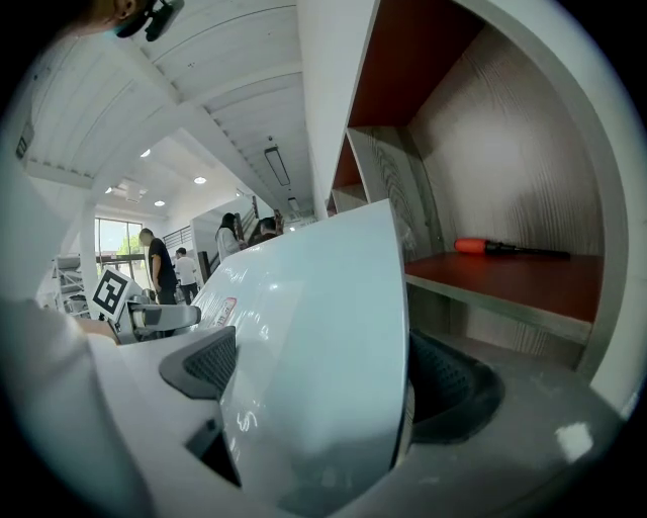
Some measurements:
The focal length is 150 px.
the spot at pixel (x=203, y=155) distance from viewpoint (millimeters) = 3899
range the spot at pixel (x=464, y=243) to the spot at pixel (x=203, y=155) (millimeters) = 6748
distance from the spot at pixel (x=463, y=242) to the spot at pixel (x=460, y=219) (millimeters) = 42
the spot at pixel (x=370, y=202) → the spot at pixel (x=235, y=166) length (millimeters) = 2707
the spot at pixel (x=235, y=166) z-depth (millimeters) = 2034
the spot at pixel (x=204, y=240) camera depth (millimeters) = 2885
depth of the spot at pixel (x=460, y=219) (millimeters) = 195
the spot at pixel (x=464, y=243) camera depth (millimeters) = 181
